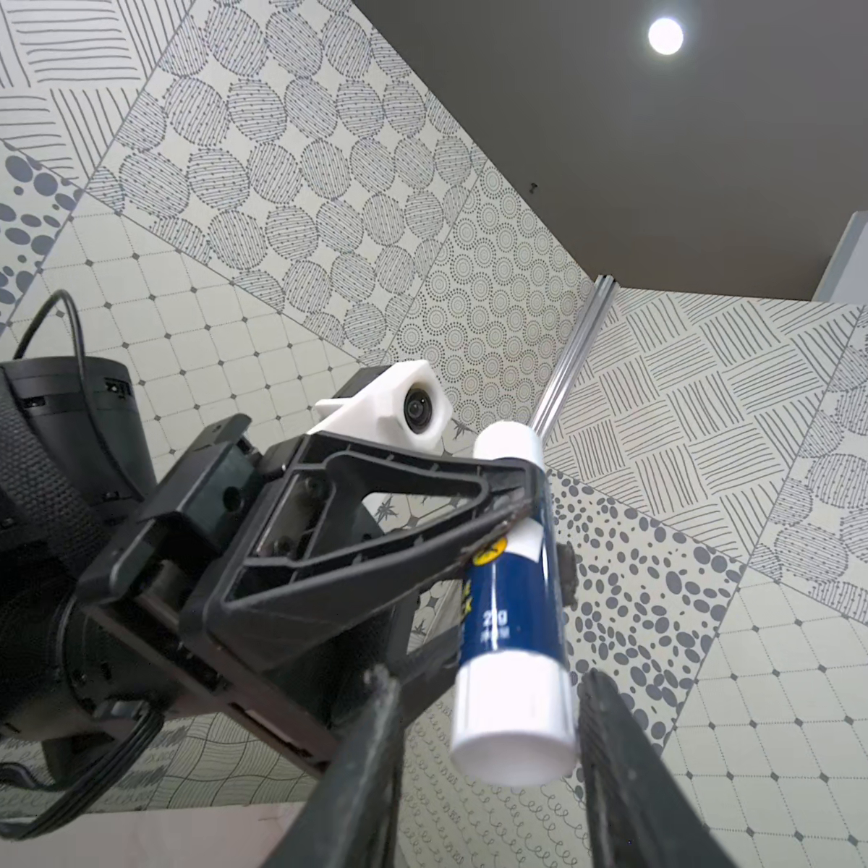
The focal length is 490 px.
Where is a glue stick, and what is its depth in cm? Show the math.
Location: (507, 593)
Endpoints: (462, 640), (563, 640)
Size in pixels = 563 - 462 = 101 px
True size ≈ 2.1 cm
Depth = focal length * true size / size in pixels = 490 * 2.1 / 101 = 10.2 cm
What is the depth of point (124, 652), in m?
0.143
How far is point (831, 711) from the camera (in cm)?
47.6
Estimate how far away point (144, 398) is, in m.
0.541
